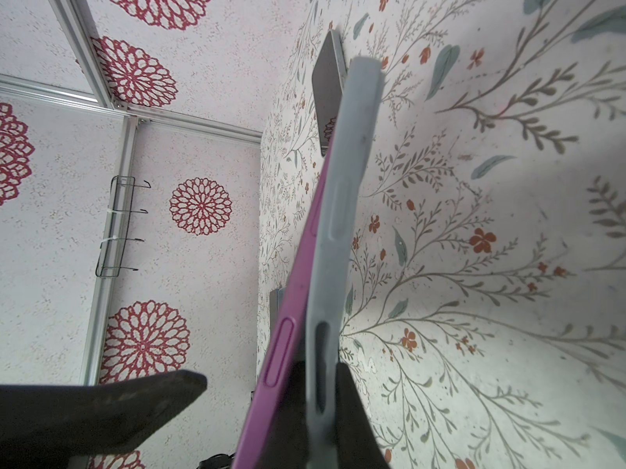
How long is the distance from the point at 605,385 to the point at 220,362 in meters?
0.781

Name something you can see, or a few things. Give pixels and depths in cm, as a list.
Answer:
- pale blue-grey phone case (340, 227): 7.6 cm

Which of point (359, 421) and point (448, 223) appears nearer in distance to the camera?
point (359, 421)

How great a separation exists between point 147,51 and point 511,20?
0.743 meters

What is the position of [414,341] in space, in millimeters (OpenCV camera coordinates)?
(73, 72, 187)

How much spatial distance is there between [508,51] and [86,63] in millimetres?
827

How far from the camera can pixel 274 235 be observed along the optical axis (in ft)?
1.974

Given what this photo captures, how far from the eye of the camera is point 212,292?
0.764 m

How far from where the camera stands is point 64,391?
10.6cm

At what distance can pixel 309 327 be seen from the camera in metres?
0.073

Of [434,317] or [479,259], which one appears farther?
[434,317]

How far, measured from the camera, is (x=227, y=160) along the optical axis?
34.05 inches

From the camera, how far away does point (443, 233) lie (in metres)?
0.169

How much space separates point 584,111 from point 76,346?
88.6cm

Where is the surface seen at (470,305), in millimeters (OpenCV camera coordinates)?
(91, 38, 149)

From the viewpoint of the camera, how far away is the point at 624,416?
0.091 m

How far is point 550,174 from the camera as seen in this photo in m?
0.115

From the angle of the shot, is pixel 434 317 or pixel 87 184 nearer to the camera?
pixel 434 317
